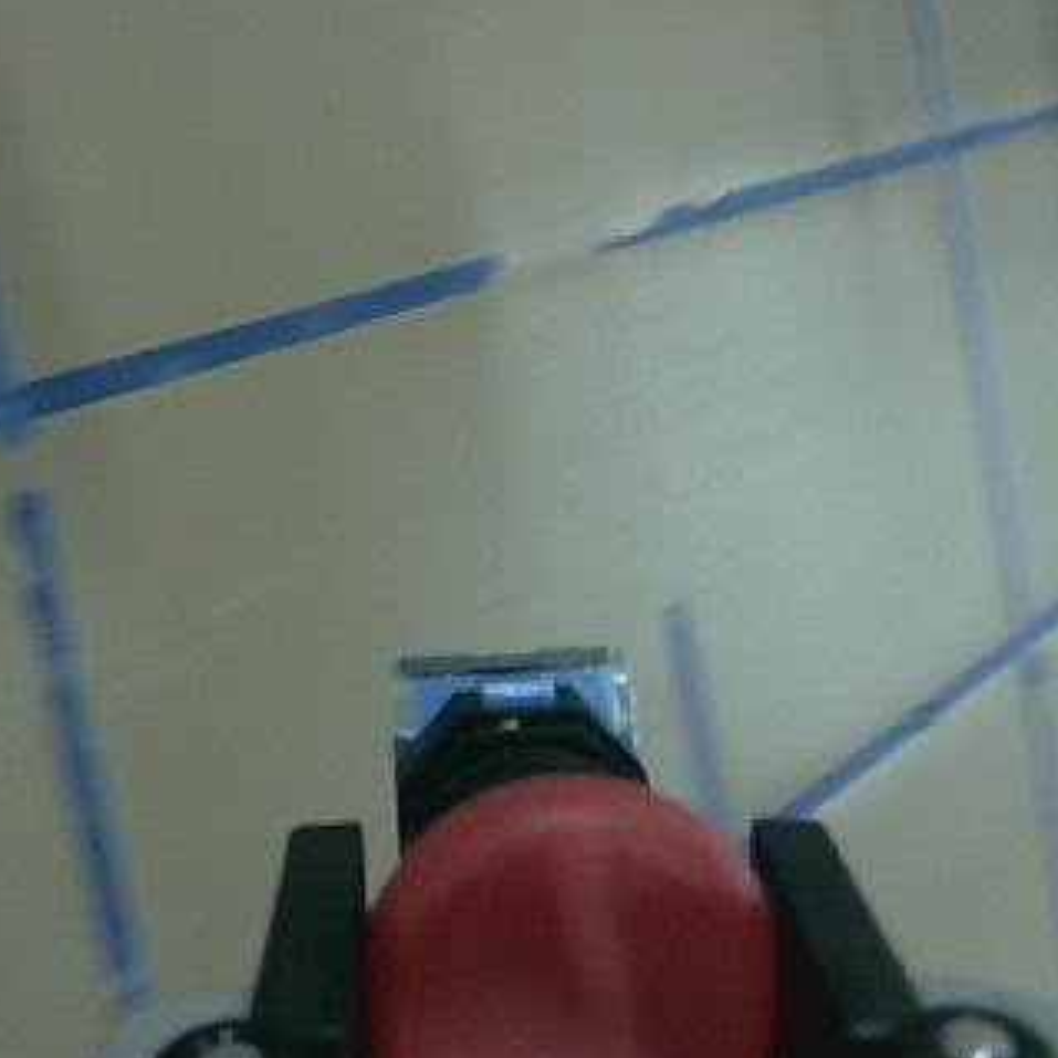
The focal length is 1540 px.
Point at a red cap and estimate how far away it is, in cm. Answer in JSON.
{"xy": [568, 936], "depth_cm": 13.4}
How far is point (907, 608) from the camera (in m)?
0.694
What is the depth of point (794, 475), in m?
0.642
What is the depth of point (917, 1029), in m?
0.114
